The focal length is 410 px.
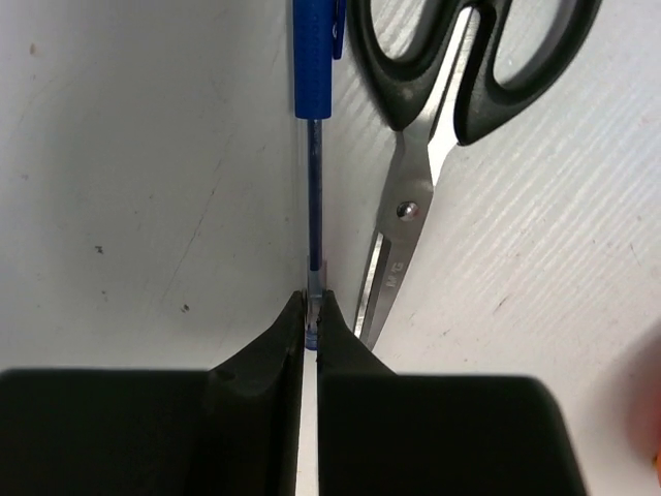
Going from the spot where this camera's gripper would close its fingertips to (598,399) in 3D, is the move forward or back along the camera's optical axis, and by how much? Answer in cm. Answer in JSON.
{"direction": "forward", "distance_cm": 2.4}

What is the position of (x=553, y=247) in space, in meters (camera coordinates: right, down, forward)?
(0.075, -0.002, 0.136)

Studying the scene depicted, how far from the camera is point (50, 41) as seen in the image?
10.0 cm

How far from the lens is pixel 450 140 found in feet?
0.375

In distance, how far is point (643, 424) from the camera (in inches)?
7.20

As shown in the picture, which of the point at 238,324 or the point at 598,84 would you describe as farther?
the point at 238,324

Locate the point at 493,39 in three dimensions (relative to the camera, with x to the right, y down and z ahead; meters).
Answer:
(0.041, -0.054, 0.100)

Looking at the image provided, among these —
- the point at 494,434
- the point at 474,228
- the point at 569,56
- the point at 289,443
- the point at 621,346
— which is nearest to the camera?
the point at 494,434

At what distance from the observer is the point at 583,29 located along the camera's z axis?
10.1cm

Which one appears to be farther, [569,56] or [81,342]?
[81,342]

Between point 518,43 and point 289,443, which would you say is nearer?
point 289,443

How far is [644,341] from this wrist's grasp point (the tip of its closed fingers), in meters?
0.132

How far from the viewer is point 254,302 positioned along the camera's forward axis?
140 millimetres

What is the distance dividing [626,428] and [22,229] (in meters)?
0.255

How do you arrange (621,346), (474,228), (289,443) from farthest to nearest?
(621,346), (474,228), (289,443)

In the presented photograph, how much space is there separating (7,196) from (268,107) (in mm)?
82

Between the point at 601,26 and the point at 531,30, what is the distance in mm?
19

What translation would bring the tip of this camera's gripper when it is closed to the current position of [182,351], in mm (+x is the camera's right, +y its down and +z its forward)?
(-49, 20, 0)

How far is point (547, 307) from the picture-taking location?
5.82 inches

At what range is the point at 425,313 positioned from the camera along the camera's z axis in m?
0.146

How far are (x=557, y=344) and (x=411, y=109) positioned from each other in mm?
111

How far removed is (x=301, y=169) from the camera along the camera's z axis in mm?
119

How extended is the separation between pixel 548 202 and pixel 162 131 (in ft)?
0.388

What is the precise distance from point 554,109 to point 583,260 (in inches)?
2.19

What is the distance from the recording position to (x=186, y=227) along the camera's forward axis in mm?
126

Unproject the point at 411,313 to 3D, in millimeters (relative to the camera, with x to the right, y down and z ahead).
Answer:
(29, 21, 146)

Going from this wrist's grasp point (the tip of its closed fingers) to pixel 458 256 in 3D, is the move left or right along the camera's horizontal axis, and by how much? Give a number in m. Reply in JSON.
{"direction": "right", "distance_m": 0.049}
